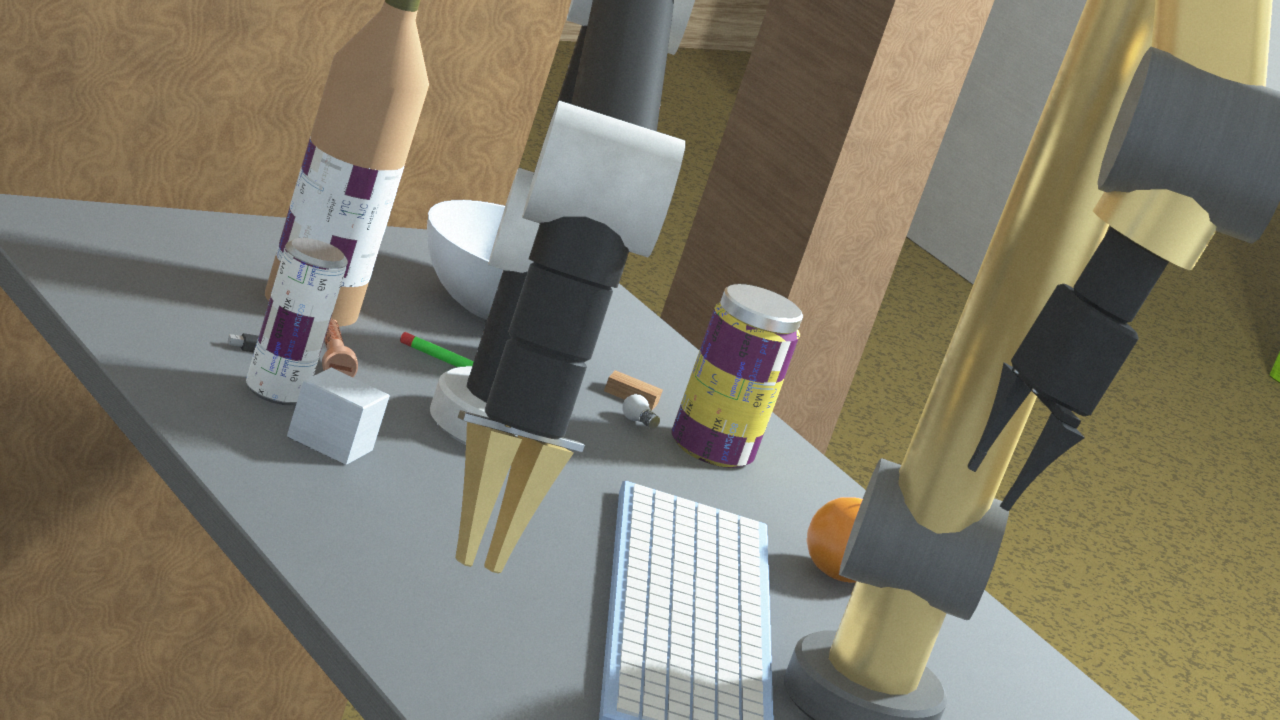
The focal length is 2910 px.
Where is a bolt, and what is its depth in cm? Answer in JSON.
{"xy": [338, 352], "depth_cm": 250.4}
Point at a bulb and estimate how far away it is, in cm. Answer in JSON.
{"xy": [640, 411], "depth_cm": 263.7}
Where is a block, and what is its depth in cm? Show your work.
Location: (337, 416)
Edges: (298, 397), (376, 434)
Span in pixels = sqrt((376 - 298)^2 + (434 - 397)^2) = 86 px
Real span ≈ 7.2 cm
Distance = focal length * real span / span in pixels = 2910 * 7.2 / 86 = 243.6 cm
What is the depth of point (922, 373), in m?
5.254
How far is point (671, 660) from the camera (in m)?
2.184
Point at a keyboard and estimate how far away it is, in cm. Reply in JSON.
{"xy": [686, 613], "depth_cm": 226.9}
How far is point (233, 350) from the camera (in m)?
2.510
